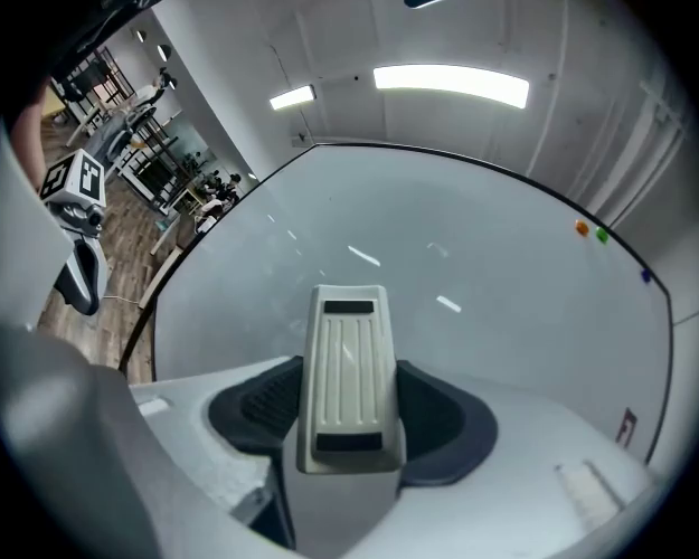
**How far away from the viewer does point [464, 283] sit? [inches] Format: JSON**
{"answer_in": 7.0}

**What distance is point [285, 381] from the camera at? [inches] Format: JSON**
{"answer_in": 2.9}

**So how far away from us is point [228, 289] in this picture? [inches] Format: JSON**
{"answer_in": 11.5}

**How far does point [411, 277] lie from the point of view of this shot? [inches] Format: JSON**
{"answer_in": 7.9}

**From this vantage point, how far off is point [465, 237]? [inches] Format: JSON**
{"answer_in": 8.1}

